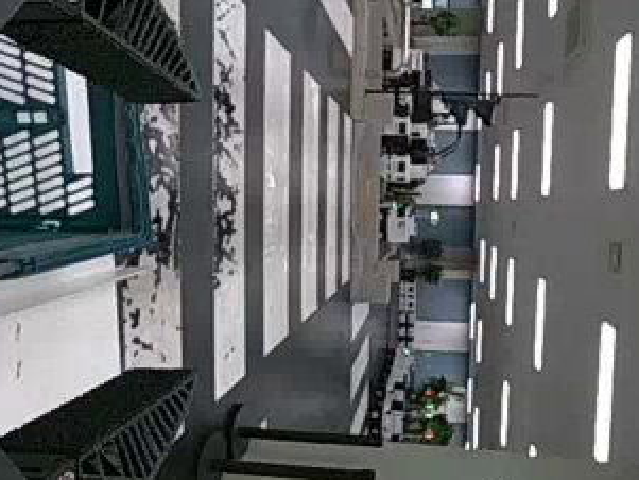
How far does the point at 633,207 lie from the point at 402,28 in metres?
7.09

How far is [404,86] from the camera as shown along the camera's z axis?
327.65 inches

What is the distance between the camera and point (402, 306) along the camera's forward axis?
13.69 m

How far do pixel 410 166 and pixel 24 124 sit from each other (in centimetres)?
948.5

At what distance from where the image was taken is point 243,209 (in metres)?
2.85

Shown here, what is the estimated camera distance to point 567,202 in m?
4.96

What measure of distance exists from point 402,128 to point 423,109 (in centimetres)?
106.6

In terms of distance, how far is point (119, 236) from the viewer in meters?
0.35

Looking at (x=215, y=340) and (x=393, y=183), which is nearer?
(x=215, y=340)

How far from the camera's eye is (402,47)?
29.294 ft

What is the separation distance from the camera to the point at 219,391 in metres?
2.62

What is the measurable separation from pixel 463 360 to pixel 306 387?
10369 millimetres

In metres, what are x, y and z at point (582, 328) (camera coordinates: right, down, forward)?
(2.624, 0.883, 4.319)

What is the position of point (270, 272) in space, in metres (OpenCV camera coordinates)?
(-0.337, 0.234, 3.356)

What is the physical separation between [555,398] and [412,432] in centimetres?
518.0

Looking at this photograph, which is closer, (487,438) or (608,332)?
(608,332)

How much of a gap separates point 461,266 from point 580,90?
30.359 feet

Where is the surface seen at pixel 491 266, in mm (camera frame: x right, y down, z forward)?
(4191, 647, 10824)

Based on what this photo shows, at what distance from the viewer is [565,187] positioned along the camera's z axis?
503.5 cm

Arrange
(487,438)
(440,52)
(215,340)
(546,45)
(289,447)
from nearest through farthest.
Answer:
(215,340)
(289,447)
(546,45)
(487,438)
(440,52)

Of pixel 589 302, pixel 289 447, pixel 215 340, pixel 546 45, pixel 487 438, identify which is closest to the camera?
pixel 215 340

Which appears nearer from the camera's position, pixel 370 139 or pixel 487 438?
pixel 370 139

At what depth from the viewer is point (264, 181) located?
317.4 centimetres
